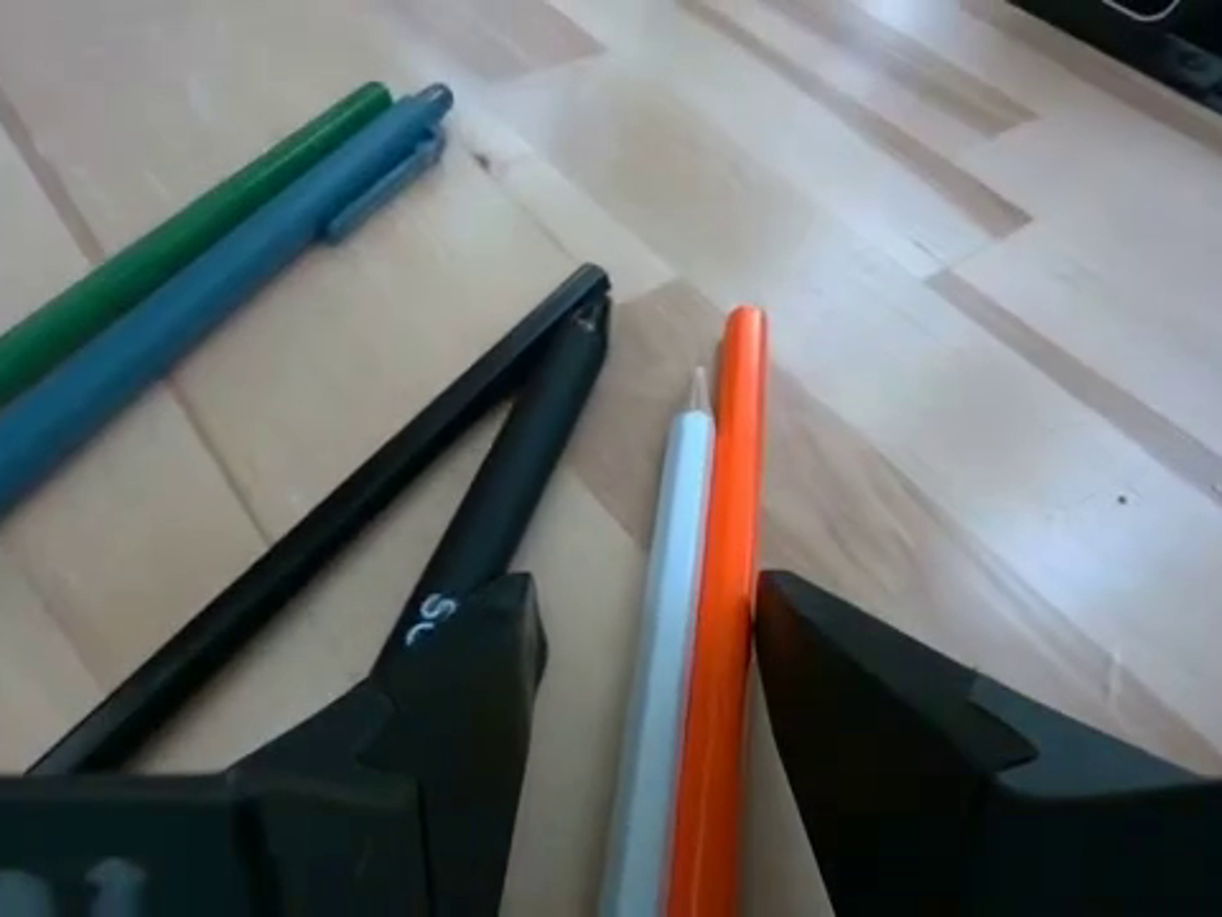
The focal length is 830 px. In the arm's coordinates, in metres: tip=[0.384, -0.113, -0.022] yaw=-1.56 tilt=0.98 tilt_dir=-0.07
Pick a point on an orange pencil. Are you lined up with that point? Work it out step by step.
Orange pencil: pixel (711, 612)
Going straight down, the gripper lands at: (636, 610)
Offset right in the image ≈ 0.005 m
Offset up in the image ≈ -0.008 m
Image right, in the arm's axes = (cos(yaw), sin(yaw)) = (cos(-1.56), sin(-1.56)) = (0.011, -1.000)
Image up, in the arm's axes = (-sin(yaw), cos(yaw)) = (1.000, 0.011)
Move = offset right × image right + offset up × image up = 0.005 × (0.011, -1.000) + (-0.008) × (1.000, 0.011) = (-0.008, -0.005) m
New position = tip + move = (0.384, -0.113) + (-0.008, -0.005) = (0.376, -0.118) m
Distance to move = √((-0.008)² + (-0.005)²) = 0.009 m
Lined up (within 0.02 m)? 0.009 < 0.02, so yes
